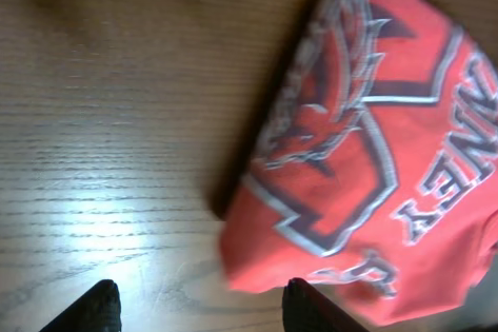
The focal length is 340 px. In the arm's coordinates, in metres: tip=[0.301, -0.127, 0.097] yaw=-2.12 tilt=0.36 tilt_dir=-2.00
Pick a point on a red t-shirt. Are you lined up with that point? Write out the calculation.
Red t-shirt: at (387, 189)
Going straight down, the gripper lands at: (131, 161)
Gap right in the picture ≈ 0.146 m
Gap up in the picture ≈ -0.020 m
Picture right, in the arm's axes = (cos(yaw), sin(yaw)) = (cos(-2.12), sin(-2.12)) = (-0.522, -0.853)
Picture up, in the arm's axes = (-sin(yaw), cos(yaw)) = (0.853, -0.522)
Move = gap right * picture right + gap up * picture up = 0.146 * (-0.522, -0.853) + (-0.020) * (0.853, -0.522) = (-0.093, -0.114) m
Target = tip + move = (0.301, -0.127) + (-0.093, -0.114) = (0.208, -0.241) m
Length of the move = sqrt((-0.093)^2 + (-0.114)^2) = 0.147 m
Lined up (within 0.02 m)? 0.147 >= 0.02, so no
